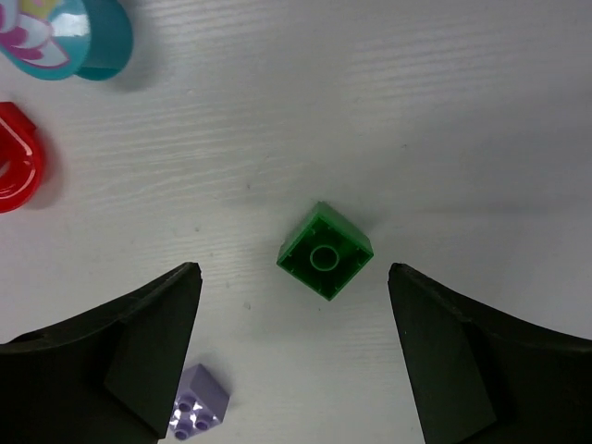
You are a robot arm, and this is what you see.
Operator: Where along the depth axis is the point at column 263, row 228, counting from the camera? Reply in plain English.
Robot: The distance from the camera to the point at column 263, row 228 is 7.2 inches.
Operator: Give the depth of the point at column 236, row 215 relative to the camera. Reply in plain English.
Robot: Relative to the camera, the point at column 236, row 215 sits at a depth of 7.2 inches.
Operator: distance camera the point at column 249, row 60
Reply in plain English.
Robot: The camera sees the point at column 249, row 60 at a depth of 6.2 inches.
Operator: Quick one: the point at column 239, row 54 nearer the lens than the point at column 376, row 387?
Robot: Yes
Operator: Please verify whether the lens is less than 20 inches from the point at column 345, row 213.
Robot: Yes
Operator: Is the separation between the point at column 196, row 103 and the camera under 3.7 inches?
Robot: No
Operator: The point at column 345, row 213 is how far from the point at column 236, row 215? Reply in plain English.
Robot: The segment joining the point at column 236, row 215 and the point at column 345, row 213 has a length of 2.1 inches.
